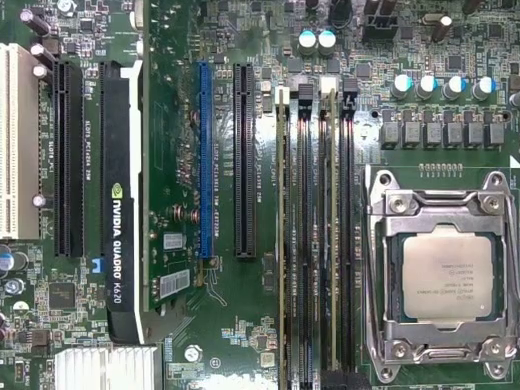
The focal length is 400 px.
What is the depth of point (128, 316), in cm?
12.0
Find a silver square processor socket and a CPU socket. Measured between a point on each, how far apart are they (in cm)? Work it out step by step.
Silver square processor socket: pixel (447, 264), depth ≈ 18.8 cm
CPU socket: pixel (445, 302), depth ≈ 18.8 cm
Difference across the image ≈ 1.8 cm
Depth difference = 18.8 − 18.8 = 0.0 cm
Straight-line distance = √(difference across the image² + depth difference²) = √(1.8² + 0.0²) = 1.8 cm
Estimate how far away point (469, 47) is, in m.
0.20
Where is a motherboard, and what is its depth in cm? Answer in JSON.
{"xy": [312, 222], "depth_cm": 19.0}
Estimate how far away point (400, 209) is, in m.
0.19
